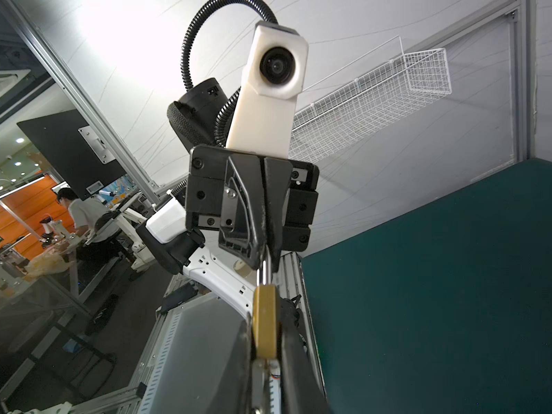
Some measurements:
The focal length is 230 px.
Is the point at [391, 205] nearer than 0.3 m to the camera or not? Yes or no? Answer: no
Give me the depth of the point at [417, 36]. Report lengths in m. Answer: I'd estimate 0.562 m.
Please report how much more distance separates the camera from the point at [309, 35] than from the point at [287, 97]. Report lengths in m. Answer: About 0.401 m.
